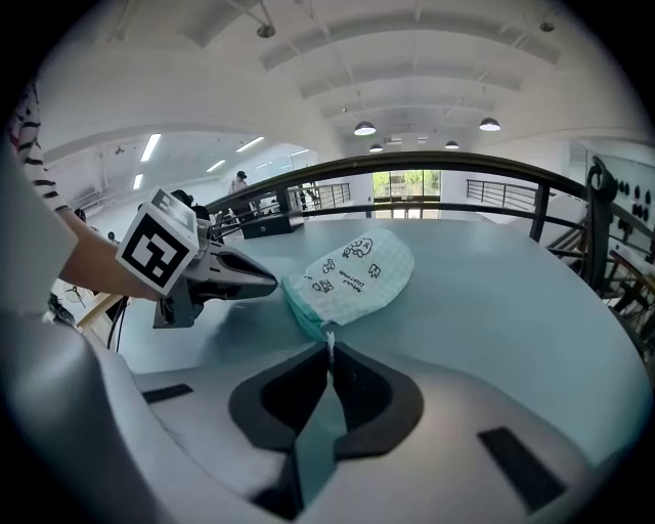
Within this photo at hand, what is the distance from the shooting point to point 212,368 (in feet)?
0.46

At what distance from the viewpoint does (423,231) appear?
430 millimetres

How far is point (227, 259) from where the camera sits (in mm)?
199

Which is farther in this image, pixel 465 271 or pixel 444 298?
pixel 465 271

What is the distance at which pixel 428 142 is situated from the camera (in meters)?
4.45

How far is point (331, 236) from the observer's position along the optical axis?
0.49 metres

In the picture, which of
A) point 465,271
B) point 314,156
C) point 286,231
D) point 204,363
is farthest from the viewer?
point 314,156

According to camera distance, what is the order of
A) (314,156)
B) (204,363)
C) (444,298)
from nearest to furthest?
1. (204,363)
2. (444,298)
3. (314,156)

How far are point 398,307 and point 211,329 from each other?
28.0cm

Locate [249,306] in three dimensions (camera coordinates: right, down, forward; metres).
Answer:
(-0.134, 0.070, 0.234)

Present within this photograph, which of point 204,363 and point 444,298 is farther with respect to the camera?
point 444,298

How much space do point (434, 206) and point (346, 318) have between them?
0.71 m

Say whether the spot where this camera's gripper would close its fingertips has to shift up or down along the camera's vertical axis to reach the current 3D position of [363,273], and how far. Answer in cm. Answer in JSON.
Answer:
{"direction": "up", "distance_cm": 4.0}

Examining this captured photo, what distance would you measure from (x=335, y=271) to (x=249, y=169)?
6568mm

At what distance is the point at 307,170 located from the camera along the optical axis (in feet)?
2.29

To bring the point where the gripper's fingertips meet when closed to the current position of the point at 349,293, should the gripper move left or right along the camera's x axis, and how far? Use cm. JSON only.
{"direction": "right", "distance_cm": 3.2}

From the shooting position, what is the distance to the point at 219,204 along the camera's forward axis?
1001 millimetres

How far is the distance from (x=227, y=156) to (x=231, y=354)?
6.41 meters

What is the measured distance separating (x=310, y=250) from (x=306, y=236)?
12.5cm

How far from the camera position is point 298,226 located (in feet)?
2.16

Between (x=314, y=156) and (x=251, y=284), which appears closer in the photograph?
(x=251, y=284)

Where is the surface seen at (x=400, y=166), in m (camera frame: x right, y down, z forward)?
(0.298, -0.415, 0.560)

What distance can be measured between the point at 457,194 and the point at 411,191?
6.717 feet

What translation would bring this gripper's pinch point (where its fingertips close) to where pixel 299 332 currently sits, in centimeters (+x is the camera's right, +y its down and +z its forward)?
(-3.1, 3.1, 7.3)

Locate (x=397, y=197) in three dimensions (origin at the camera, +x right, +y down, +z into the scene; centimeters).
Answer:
(300.0, -299.3, 627.2)

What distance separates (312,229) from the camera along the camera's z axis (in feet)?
1.97

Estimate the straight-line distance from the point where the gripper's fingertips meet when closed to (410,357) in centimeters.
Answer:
9.9
